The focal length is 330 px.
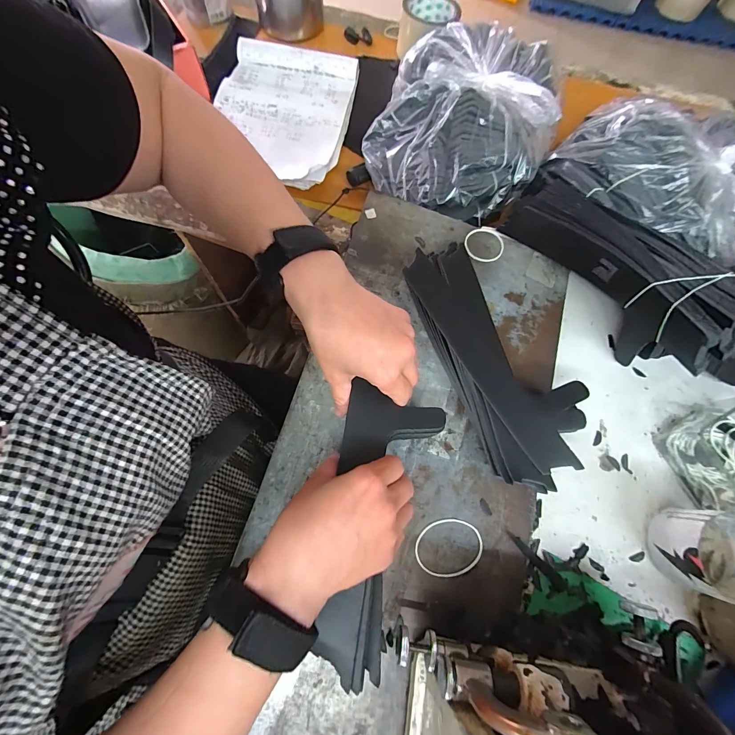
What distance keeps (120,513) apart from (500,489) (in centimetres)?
29.6

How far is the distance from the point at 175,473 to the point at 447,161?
1.401 feet

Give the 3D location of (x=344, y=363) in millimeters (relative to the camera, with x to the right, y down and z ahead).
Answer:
(-18, -3, 251)

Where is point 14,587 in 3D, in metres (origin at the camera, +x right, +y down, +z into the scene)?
(-0.131, 0.081, 0.123)

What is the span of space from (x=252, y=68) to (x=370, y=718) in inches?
31.92

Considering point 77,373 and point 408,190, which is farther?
point 408,190

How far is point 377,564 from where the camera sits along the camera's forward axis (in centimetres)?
22.5

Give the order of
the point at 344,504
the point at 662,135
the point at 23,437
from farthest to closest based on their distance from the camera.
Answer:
1. the point at 662,135
2. the point at 344,504
3. the point at 23,437

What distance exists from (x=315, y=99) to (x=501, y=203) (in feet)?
1.050

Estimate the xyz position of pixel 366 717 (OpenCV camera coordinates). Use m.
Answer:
(-0.001, 0.276, 0.263)

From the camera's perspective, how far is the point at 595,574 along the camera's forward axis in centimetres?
30.4

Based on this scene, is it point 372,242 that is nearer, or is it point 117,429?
point 117,429

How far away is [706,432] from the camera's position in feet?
1.094

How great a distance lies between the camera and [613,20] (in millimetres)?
1840

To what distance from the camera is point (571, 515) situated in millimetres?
318

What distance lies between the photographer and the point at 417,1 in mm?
556

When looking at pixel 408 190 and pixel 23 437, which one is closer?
pixel 23 437

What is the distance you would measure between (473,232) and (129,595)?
1.504 ft

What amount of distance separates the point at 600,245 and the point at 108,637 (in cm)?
52.7

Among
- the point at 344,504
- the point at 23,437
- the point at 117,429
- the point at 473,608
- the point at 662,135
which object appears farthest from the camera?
the point at 662,135

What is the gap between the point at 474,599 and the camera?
0.954 ft

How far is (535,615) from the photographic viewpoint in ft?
0.947

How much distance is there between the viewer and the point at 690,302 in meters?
0.297
